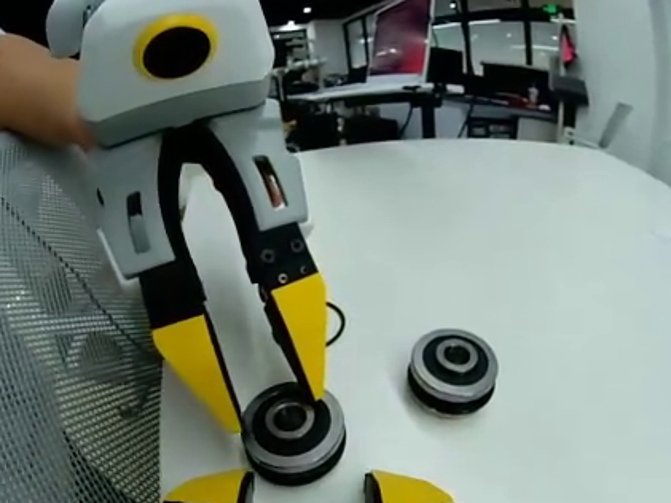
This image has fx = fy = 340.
In this photo, of point <434, 91> and point <176, 128>, the one closer to the camera is point <176, 128>.
The 3D distance between point <176, 128> and point <212, 121> comes to 1.7 cm.
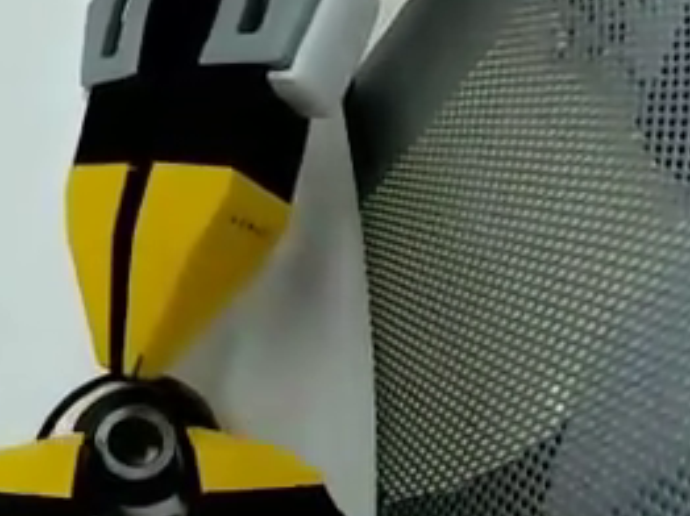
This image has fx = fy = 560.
In this photo, of the metal wheel at pixel <130, 446> and point <477, 43>, the one closer to the camera is the metal wheel at pixel <130, 446>.
The 3D distance between the metal wheel at pixel <130, 446> and point <217, 51> comes to 9.7 cm.
